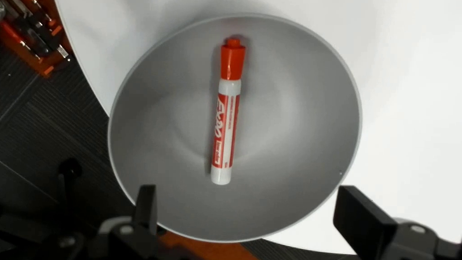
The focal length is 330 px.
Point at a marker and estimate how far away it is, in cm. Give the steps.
Location: (226, 122)
Opposite edges: (216, 110), (238, 112)
Span in the image = sqrt((238 - 216)^2 + (112 - 110)^2) = 22 px
Actual span: about 1.7 cm
Depth = focal length * actual span / span in the image = 330 * 1.7 / 22 = 25.5 cm
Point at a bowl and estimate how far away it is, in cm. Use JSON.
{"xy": [288, 141], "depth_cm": 28.6}
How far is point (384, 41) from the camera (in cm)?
25.7
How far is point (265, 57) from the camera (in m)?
0.255
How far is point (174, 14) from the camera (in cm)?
24.6
